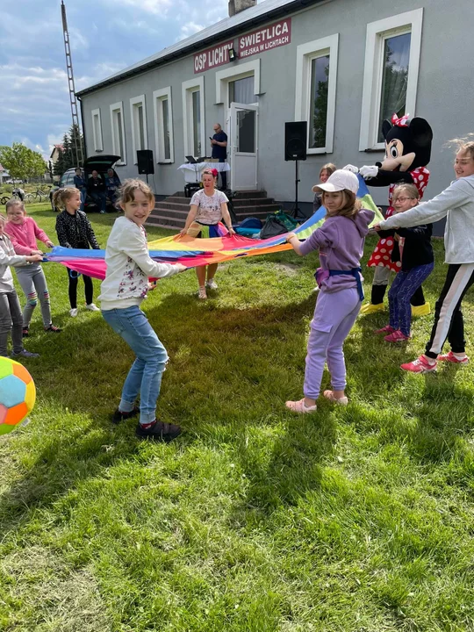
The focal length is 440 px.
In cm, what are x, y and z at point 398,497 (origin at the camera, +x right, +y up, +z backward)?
(82, -92, -226)

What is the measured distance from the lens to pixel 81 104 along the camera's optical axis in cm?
2188

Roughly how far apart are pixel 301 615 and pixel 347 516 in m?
0.55

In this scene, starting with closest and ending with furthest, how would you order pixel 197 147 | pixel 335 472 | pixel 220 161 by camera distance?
pixel 335 472 < pixel 220 161 < pixel 197 147

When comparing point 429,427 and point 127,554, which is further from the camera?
point 429,427

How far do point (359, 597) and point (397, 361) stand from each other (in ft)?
7.56

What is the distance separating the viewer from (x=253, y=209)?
11.7m

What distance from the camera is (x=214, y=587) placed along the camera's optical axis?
1842 millimetres

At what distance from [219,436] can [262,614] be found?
1211 millimetres

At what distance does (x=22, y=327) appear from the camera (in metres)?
4.32

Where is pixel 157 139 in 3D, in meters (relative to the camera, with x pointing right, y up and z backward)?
(-2.96, 6.59, -16.55)

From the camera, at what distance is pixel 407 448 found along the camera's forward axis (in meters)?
2.64

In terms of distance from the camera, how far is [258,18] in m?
11.2

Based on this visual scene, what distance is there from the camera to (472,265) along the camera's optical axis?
3.29 meters

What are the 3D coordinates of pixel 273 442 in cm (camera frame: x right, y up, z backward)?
(22, -78, -273)

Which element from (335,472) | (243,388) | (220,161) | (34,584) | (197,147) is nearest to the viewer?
(34,584)

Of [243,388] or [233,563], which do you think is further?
[243,388]

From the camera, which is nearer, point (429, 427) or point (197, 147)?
point (429, 427)

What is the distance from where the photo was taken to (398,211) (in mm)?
3912

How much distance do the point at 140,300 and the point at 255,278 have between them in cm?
384

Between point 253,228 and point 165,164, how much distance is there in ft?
26.2

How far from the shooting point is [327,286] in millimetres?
2865

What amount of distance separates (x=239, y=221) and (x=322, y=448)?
914 cm
